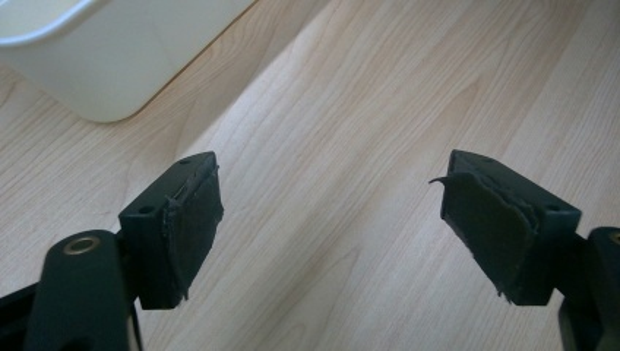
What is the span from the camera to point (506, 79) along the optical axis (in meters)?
0.219

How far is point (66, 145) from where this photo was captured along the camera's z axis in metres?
0.184

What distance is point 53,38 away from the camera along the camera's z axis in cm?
12.6

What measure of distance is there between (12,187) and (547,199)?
0.795 feet

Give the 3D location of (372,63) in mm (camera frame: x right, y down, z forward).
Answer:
(42, -77, 217)

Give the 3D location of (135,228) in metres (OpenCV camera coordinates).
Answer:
(-0.039, 0.012, 0.070)

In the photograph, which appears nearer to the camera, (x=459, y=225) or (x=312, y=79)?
(x=459, y=225)

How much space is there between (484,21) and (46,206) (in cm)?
31.3

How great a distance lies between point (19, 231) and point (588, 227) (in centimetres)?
32.1

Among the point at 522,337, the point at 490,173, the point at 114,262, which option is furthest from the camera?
the point at 522,337

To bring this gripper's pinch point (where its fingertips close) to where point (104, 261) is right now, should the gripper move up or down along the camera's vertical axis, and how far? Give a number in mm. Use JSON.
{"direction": "down", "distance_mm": 22}

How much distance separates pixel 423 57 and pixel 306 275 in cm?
16.7

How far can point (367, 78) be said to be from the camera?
213 millimetres

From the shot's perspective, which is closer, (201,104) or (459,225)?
(459,225)

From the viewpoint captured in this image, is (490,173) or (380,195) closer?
(490,173)

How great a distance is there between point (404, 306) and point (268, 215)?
3.44 inches

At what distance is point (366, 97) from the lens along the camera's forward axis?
0.682ft

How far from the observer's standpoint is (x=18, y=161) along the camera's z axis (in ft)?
0.589

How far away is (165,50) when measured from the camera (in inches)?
7.06

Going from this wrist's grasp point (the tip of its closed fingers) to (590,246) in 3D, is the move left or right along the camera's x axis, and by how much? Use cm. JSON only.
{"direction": "right", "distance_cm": 5.3}

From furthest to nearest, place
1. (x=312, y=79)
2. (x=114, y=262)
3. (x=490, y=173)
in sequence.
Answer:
(x=312, y=79) > (x=490, y=173) > (x=114, y=262)

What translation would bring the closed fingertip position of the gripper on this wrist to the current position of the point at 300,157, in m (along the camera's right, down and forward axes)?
(-0.011, -0.006, 0.084)

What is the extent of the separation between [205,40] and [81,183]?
114mm

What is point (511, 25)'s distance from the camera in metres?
0.236

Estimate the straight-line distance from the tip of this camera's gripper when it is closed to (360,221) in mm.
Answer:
82

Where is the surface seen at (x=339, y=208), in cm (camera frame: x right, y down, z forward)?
(1.7, 1.9, 18.2)

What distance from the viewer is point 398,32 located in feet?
0.747
